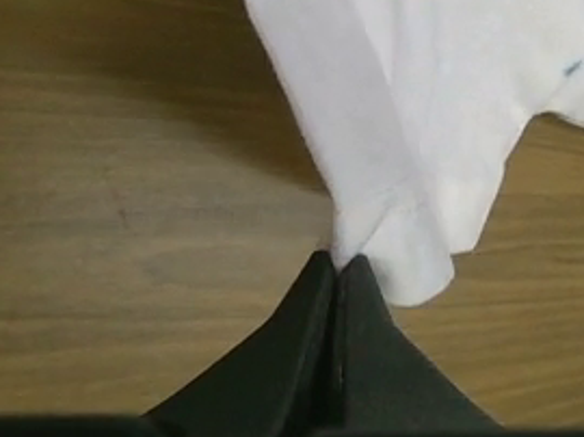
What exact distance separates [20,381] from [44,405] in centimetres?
1.1

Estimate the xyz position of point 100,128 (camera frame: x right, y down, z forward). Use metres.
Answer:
(-0.055, -0.027, 0.252)

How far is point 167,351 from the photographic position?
0.927ft

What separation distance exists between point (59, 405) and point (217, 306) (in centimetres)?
5.7

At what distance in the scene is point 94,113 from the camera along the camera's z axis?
0.250 m

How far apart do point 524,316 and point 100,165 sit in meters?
0.200

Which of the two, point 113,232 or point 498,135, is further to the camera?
point 498,135

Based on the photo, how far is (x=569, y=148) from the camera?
0.352m

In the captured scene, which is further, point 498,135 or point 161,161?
point 498,135

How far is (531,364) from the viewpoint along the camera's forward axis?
1.227 feet

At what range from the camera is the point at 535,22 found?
0.295 meters

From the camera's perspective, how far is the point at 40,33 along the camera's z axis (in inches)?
9.32

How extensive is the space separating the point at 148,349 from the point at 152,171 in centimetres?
5.8

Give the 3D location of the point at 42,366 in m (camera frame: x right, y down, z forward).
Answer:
(-0.074, 0.044, 0.263)

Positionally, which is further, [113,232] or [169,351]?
[169,351]

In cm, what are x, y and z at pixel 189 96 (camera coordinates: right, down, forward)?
(-3.1, -3.8, 26.2)

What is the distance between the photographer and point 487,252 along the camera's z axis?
34.3cm

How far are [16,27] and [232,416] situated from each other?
182 mm

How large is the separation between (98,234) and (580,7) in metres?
0.190

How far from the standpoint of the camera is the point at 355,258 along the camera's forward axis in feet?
0.458

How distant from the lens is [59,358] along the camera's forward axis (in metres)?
0.265
